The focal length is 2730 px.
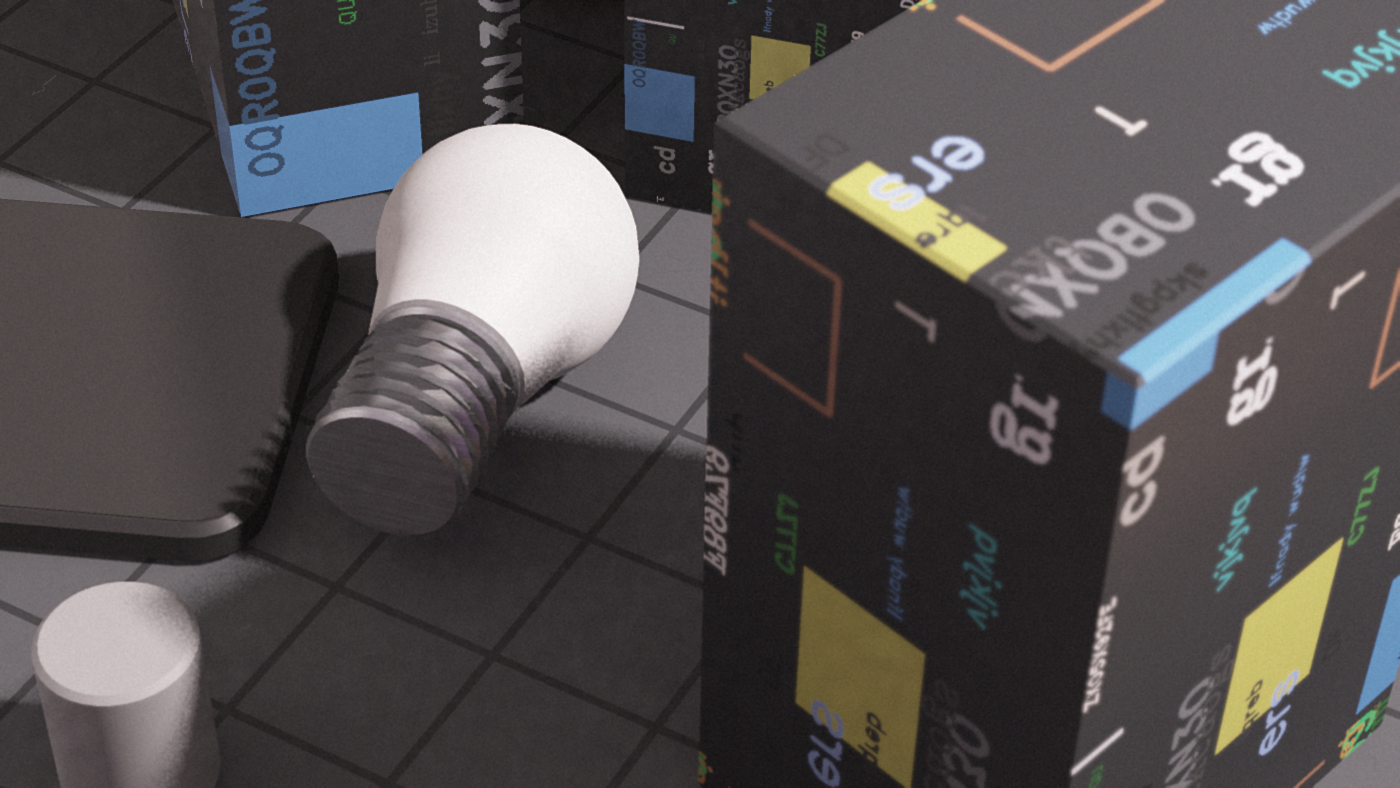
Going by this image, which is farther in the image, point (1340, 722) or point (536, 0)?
point (536, 0)

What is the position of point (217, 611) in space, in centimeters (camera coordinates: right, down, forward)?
(-7.3, 3.3, 41.2)

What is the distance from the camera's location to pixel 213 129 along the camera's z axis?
0.50m

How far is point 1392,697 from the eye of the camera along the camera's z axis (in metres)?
0.40

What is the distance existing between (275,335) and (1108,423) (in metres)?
0.20

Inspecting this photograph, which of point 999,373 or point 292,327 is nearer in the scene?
point 999,373

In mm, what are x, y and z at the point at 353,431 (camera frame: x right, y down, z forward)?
(-51, 5, 399)

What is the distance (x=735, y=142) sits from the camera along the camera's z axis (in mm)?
307

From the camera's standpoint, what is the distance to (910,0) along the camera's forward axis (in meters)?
0.44

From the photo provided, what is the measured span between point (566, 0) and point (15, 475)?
0.16m

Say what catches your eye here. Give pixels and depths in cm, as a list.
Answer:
- cylinder (126, 690): 36.2 cm

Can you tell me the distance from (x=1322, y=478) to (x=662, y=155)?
178 millimetres

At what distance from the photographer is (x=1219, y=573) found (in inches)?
12.58

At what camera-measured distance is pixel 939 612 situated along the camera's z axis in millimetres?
322

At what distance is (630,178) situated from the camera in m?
0.48

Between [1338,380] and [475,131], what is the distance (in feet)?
0.55

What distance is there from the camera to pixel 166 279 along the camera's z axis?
1.494ft

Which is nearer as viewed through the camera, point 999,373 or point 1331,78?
point 999,373
